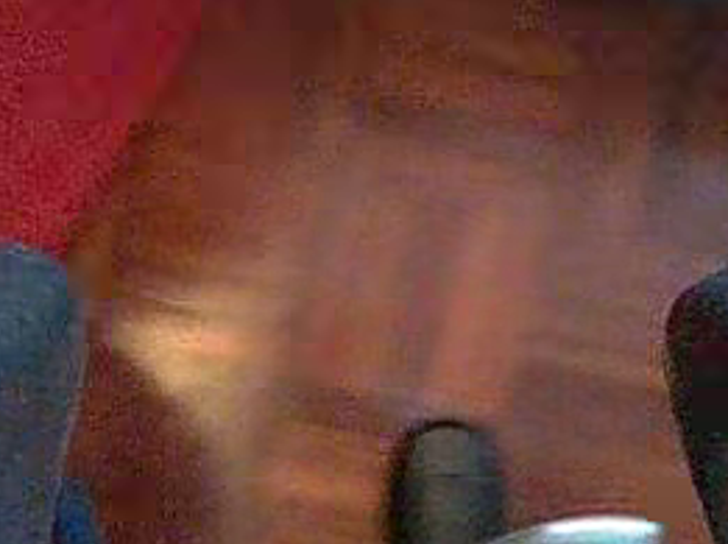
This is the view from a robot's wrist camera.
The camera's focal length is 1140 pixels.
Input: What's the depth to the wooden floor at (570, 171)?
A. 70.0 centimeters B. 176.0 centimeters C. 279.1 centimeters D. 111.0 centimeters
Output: A.
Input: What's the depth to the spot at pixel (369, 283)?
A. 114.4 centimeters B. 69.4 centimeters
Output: B.
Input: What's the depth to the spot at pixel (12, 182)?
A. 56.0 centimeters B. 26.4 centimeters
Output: A.
